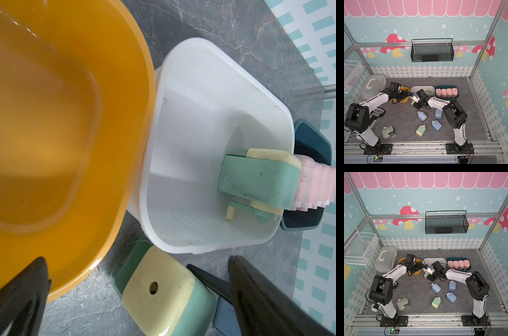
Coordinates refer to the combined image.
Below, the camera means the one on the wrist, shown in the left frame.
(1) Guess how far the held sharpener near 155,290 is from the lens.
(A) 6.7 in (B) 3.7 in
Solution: A
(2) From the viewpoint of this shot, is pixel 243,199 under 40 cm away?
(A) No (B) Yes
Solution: B
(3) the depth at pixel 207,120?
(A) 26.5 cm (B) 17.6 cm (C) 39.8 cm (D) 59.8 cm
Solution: A
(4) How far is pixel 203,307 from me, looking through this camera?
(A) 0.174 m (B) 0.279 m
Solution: A
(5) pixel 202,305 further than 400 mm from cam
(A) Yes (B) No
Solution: B
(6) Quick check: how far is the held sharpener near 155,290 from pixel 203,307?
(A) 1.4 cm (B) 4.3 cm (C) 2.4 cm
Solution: B
